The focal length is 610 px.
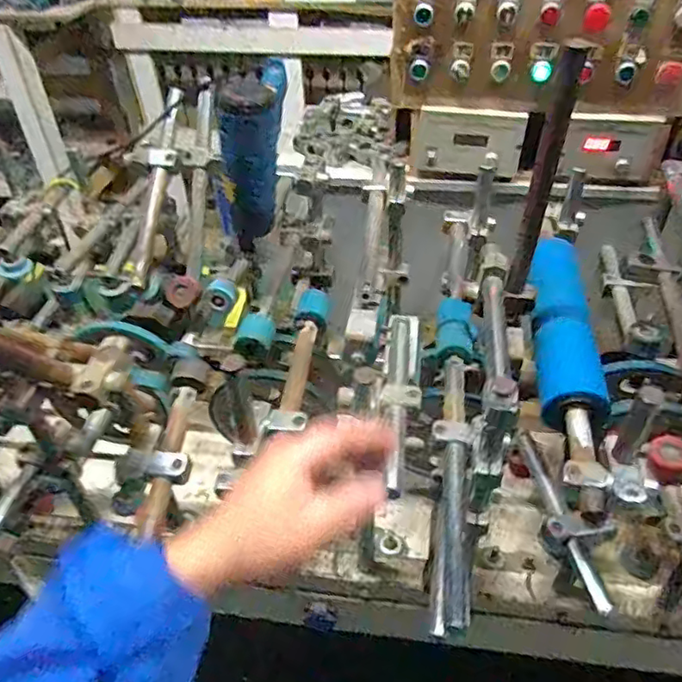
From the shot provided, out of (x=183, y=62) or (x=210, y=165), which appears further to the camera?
(x=183, y=62)

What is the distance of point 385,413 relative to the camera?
2.212ft

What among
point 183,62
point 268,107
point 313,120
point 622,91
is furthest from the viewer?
point 183,62

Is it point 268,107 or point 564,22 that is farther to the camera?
point 564,22

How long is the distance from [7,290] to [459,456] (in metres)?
0.905

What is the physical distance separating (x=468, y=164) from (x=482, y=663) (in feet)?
3.608

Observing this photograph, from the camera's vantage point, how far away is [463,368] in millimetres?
797

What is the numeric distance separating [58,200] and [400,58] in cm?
70.1

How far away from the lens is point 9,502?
0.779 meters

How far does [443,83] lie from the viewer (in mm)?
1028

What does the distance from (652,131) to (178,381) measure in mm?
852

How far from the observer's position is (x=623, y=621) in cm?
82.3

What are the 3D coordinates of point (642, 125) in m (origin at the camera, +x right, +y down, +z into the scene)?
(0.496, -0.354, 1.002)

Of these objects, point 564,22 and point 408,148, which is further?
point 408,148

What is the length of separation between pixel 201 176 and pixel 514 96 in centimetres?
53.2

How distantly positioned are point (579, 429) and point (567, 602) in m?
0.306

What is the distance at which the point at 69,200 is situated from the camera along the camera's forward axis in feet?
3.952

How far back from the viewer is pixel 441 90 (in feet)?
3.397

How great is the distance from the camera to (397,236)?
1.071 meters

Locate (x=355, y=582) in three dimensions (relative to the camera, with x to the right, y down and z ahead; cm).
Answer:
(2.1, 35.4, 89.6)

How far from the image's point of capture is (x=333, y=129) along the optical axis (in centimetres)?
124.2

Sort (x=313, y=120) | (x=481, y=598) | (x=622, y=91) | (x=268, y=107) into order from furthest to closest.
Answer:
(x=313, y=120)
(x=622, y=91)
(x=481, y=598)
(x=268, y=107)

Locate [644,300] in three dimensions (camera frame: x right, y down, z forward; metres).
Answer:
(0.529, -0.070, 1.064)
